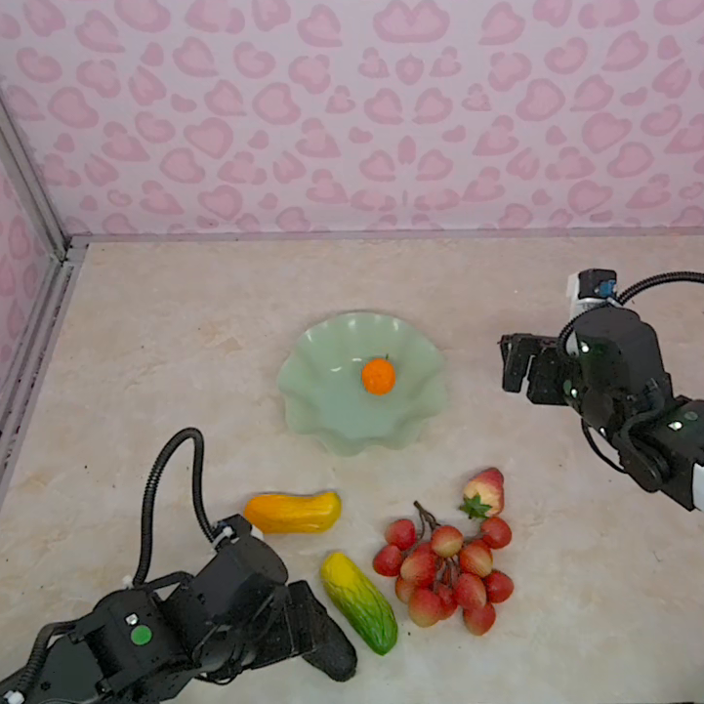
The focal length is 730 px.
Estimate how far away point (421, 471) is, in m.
0.962
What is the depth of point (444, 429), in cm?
100.0
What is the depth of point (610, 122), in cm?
110.9
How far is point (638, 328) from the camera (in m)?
0.624
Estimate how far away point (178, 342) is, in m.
1.100
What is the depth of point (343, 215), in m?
1.236
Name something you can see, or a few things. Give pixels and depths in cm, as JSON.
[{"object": "red fake strawberry", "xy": [483, 492], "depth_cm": 89.0}]
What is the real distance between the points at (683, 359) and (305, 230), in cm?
63.8
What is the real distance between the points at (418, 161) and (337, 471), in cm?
50.2
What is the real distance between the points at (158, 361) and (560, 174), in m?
0.695
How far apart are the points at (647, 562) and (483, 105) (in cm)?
66.0
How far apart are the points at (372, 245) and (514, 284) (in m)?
0.244
